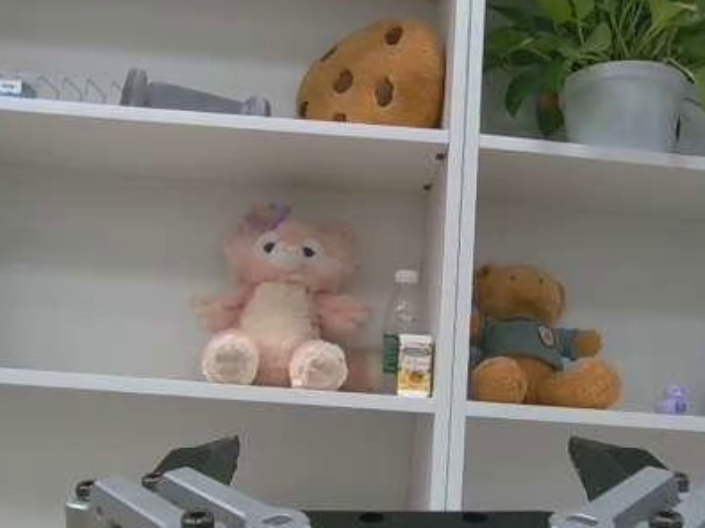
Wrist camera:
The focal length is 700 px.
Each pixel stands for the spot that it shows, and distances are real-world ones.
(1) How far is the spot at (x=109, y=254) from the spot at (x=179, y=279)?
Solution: Roughly 11.7 cm.
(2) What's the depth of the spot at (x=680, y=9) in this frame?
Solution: About 83.5 cm.
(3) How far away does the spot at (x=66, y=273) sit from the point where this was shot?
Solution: That's 109.9 cm.
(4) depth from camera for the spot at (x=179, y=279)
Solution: Roughly 110.4 cm.
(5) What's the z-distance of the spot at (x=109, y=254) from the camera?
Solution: I'd estimate 110.7 cm.
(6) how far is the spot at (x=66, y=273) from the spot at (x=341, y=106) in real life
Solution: About 50.0 cm apart.
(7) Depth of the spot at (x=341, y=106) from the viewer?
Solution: Looks like 103.0 cm.
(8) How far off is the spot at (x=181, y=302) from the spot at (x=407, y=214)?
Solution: Roughly 38.6 cm in a straight line.
